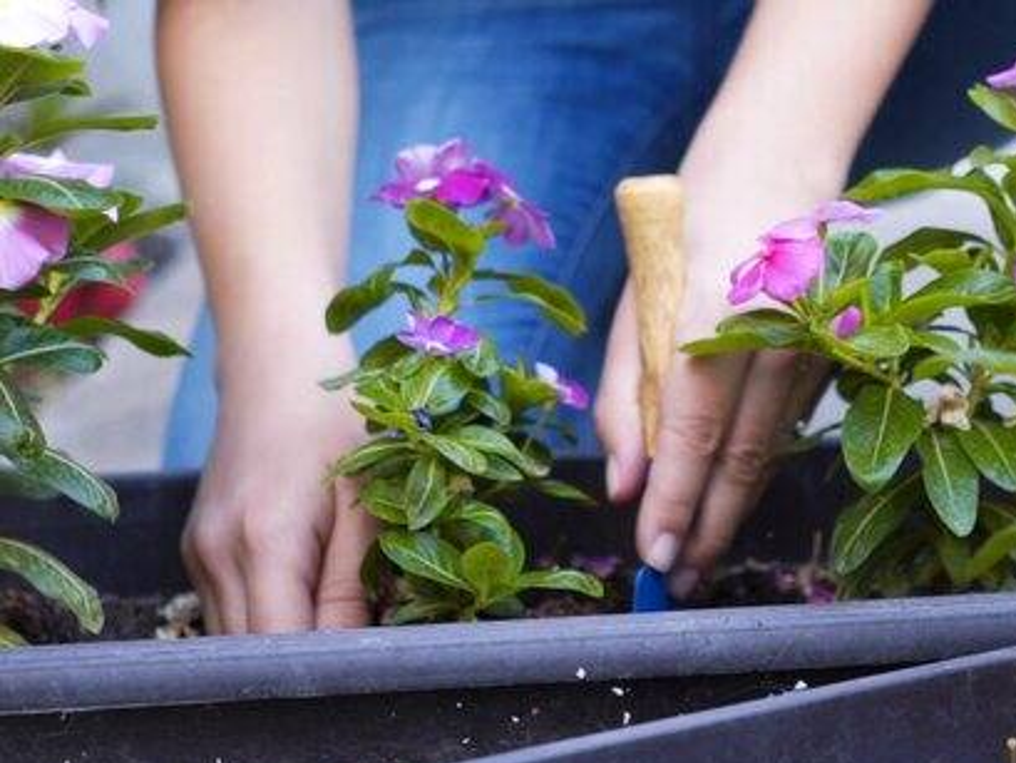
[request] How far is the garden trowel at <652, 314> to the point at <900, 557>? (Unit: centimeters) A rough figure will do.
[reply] roughly 14cm
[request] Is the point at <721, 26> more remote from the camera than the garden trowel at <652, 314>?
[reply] yep
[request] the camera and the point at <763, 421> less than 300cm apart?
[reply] yep
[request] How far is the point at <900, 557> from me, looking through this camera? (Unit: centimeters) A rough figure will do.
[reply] roughly 136cm
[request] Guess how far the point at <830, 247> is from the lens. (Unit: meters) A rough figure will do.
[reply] roughly 1.32m
